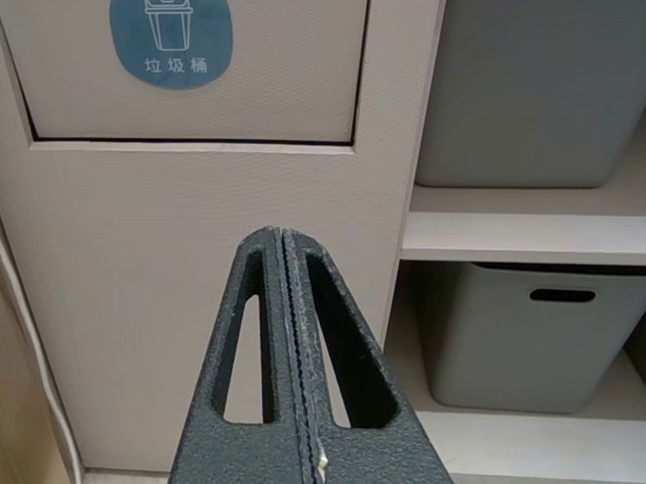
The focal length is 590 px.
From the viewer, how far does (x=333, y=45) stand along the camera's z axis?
1.631 ft

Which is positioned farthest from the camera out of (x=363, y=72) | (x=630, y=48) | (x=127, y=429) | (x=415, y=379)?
(x=415, y=379)

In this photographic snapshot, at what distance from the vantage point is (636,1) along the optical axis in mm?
597

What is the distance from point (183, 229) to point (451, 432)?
0.582m

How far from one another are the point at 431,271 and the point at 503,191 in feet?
0.793

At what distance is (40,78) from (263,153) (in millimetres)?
210

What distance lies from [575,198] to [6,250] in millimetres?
641

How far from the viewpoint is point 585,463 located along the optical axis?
0.925 m

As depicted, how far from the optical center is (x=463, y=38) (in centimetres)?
61.1

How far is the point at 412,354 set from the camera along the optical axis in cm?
104.0

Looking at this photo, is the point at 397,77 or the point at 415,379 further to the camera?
the point at 415,379

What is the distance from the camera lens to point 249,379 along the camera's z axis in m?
0.707

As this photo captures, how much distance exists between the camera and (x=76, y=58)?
488 millimetres

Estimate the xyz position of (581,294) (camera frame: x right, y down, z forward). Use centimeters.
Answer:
(33.7, 7.2, 84.0)

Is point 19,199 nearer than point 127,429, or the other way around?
point 19,199

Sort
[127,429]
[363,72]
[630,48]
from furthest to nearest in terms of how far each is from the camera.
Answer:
[127,429], [630,48], [363,72]

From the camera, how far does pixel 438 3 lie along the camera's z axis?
472 mm

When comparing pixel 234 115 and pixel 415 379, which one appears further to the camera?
pixel 415 379

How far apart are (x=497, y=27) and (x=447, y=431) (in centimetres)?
60.8

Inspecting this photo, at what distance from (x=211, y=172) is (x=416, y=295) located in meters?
0.604

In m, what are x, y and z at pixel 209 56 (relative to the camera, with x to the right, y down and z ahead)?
(-0.098, -0.157, 0.499)

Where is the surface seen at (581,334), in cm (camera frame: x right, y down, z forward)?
(34.8, 12.8, 86.2)

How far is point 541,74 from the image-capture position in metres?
0.640
